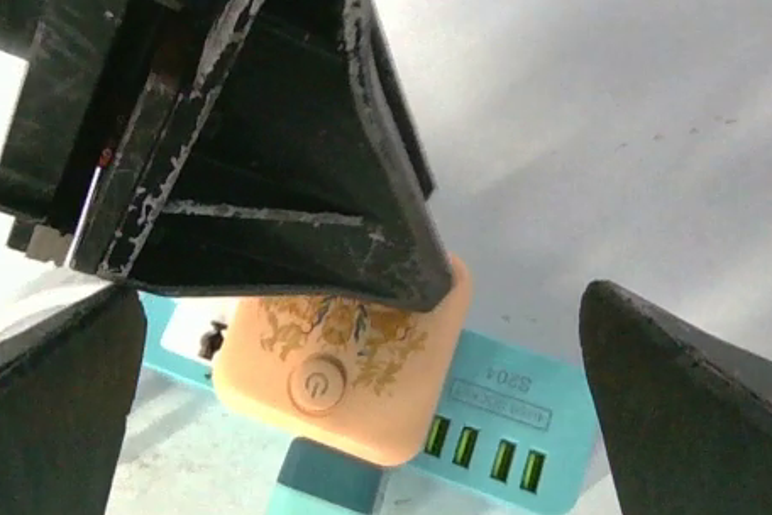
Would a leftward move of the gripper carry it away from the teal power strip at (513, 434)? True or false? True
Is the teal plug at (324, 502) sitting left or right of the teal power strip in the photo? left
